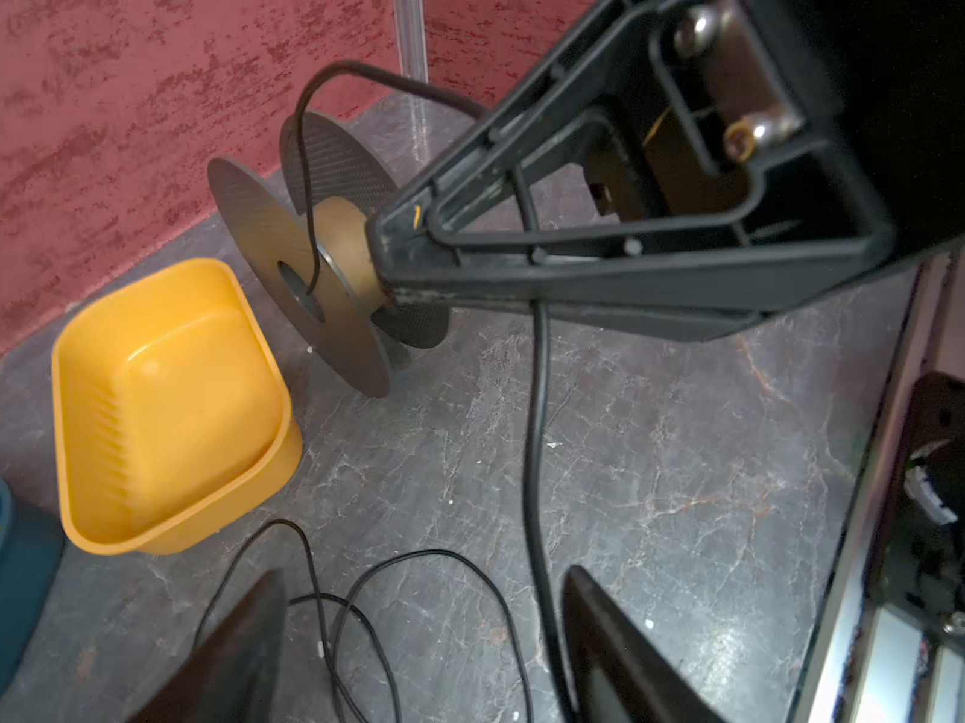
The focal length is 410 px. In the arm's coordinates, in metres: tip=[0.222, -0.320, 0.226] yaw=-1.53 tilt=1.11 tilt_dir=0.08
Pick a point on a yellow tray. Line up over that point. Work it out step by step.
Yellow tray: pixel (176, 430)
Going straight down, the gripper lands at: (448, 652)
Error right in the picture ≈ -0.245 m
Error up in the picture ≈ 0.164 m
Picture right, in the arm's axes = (cos(yaw), sin(yaw)) = (cos(-1.53), sin(-1.53)) = (0.041, -0.999)
Picture up, in the arm's axes = (-sin(yaw), cos(yaw)) = (0.999, 0.041)
Move = error right × picture right + error up × picture up = -0.245 × (0.041, -0.999) + 0.164 × (0.999, 0.041) = (0.154, 0.251) m
Target = tip + move = (0.222, -0.320) + (0.154, 0.251) = (0.376, -0.069) m
Length of the move = √(0.154² + 0.251²) = 0.294 m
Lined up before the move (within 0.02 m)? 0.294 ≥ 0.02, so no
